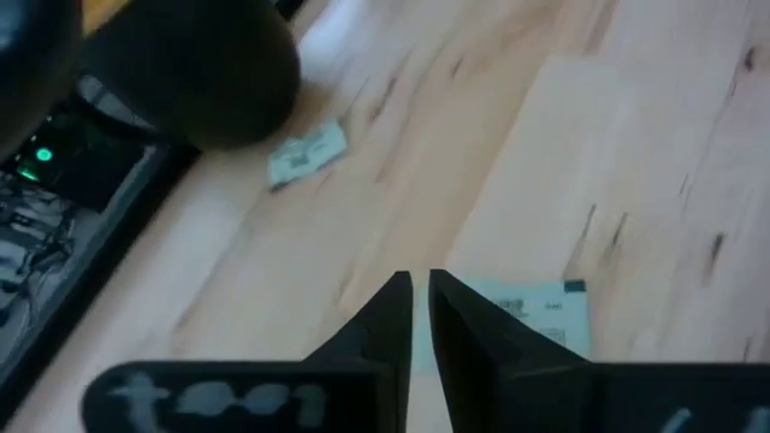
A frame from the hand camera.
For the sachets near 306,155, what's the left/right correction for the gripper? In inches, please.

2.3 in to the left

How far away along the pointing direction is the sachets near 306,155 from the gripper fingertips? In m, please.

0.130 m

